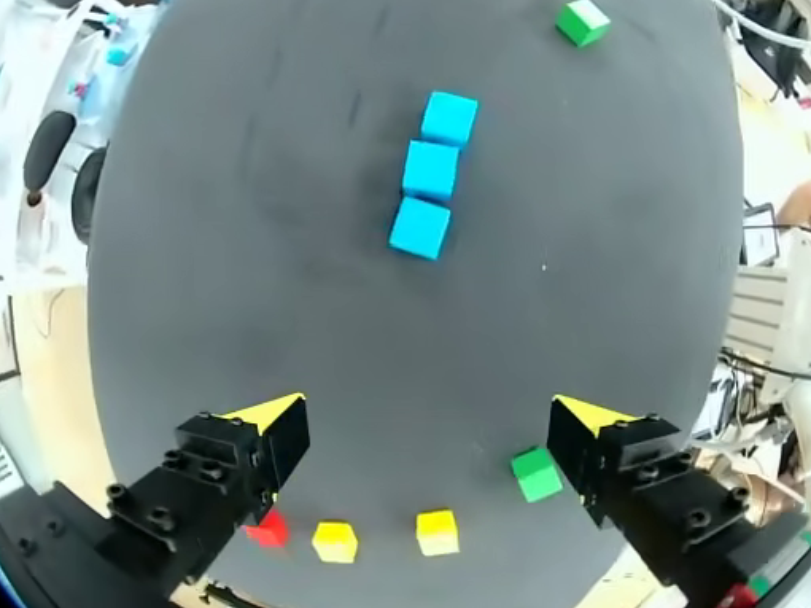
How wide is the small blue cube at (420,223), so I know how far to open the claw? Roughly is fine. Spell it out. three centimetres
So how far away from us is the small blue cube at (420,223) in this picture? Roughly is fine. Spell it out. twenty centimetres
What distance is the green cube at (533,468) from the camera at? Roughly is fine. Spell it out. twenty-two centimetres
